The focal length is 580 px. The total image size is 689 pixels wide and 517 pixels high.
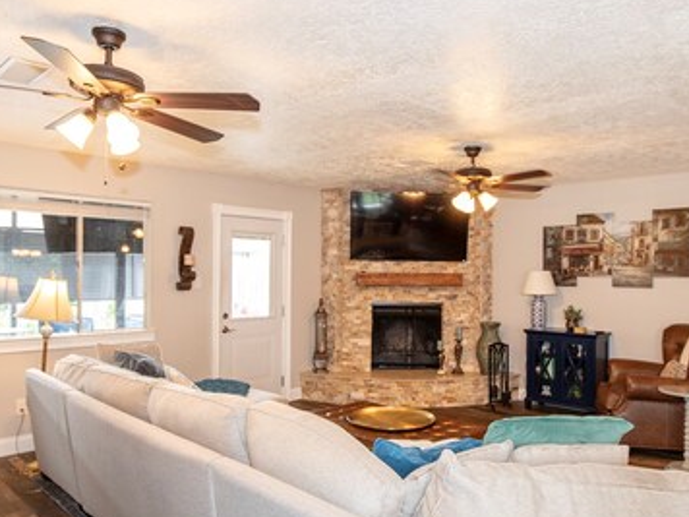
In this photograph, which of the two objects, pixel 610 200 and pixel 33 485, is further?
pixel 610 200

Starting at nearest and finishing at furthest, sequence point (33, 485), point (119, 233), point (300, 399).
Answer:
point (33, 485), point (119, 233), point (300, 399)

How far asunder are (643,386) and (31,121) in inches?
187

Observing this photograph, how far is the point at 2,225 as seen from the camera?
4.58 metres

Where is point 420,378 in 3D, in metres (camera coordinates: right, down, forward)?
(0.82, 1.28, 6.13)

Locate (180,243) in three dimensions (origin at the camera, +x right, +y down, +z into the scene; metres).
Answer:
(-1.52, -0.14, 5.54)

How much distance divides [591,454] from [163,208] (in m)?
4.50

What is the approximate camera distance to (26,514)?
3.36 meters

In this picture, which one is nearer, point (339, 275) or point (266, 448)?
point (266, 448)

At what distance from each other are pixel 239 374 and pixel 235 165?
7.03ft

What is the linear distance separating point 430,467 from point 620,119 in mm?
2762

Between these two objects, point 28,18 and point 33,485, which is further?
point 33,485

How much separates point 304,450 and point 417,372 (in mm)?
4651

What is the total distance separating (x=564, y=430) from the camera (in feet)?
6.30

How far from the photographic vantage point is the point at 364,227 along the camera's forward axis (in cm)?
656

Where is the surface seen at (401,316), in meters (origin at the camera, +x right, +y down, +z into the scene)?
(0.67, 0.68, 6.70)

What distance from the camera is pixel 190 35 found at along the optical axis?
8.17 feet

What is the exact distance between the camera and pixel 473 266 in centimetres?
670

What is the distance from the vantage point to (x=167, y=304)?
5.45m

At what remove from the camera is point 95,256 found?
5.08m

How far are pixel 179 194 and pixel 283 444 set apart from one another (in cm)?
397

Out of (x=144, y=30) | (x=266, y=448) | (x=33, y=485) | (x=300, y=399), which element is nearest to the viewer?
(x=266, y=448)

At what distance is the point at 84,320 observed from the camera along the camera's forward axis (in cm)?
503
